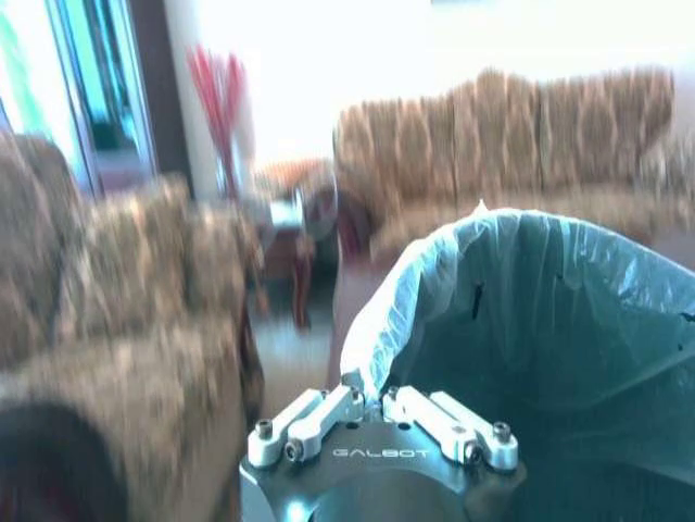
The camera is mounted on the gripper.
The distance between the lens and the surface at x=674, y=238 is 122.6 cm.
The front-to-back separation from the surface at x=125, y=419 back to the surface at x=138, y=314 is 32.5 cm.
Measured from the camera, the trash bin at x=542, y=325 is 25.4 cm away.
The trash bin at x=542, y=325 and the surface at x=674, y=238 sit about 139.0 cm from each other.
